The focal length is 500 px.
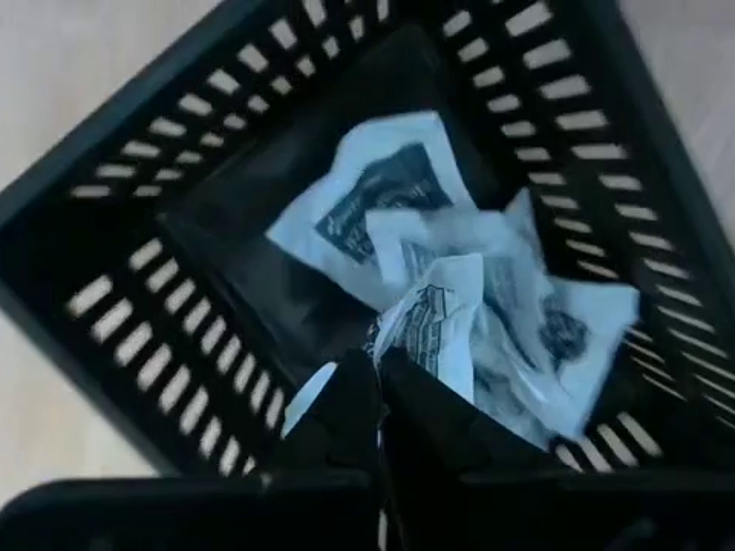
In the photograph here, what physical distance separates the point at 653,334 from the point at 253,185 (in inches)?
4.22

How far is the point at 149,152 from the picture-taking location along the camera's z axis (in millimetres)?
94

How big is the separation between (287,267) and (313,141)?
3.5cm

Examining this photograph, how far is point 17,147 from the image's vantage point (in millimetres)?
124

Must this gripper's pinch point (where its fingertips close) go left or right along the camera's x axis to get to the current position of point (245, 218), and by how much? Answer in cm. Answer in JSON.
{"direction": "left", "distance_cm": 3.4}

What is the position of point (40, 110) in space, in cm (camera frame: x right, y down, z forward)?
(-8.5, -4.3, 12.1)

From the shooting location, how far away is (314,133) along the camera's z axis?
12.6cm

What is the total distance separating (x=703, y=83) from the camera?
13.0cm

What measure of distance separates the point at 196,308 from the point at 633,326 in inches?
4.41

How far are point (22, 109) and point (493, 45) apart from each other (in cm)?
11.7

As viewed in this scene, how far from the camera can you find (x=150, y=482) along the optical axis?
0.111 feet

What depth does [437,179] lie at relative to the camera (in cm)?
12.7

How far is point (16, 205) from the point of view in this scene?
3.09 inches

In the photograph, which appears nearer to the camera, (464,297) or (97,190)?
(97,190)

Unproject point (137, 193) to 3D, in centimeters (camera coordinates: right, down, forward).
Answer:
(-5.2, -1.9, 10.8)

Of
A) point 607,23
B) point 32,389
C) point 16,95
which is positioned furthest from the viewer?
point 32,389

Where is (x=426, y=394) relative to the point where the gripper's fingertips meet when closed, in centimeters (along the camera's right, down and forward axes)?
(0.9, -0.1, -2.8)

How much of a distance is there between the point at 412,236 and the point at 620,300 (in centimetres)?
5.2

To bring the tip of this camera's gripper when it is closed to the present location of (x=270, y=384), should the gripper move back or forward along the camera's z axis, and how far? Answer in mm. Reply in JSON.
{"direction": "forward", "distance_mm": 28}

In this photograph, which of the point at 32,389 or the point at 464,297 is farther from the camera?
the point at 32,389

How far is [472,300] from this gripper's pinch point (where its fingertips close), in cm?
3.2

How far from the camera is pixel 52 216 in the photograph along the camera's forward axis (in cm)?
8.7

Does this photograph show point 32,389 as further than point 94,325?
Yes

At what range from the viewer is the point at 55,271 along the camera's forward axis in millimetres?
90

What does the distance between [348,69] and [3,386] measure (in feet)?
0.466

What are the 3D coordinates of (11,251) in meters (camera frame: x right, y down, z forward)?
(-0.063, -0.004, 0.083)

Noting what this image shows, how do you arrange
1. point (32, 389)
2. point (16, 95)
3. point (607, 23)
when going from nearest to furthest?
point (607, 23) → point (16, 95) → point (32, 389)
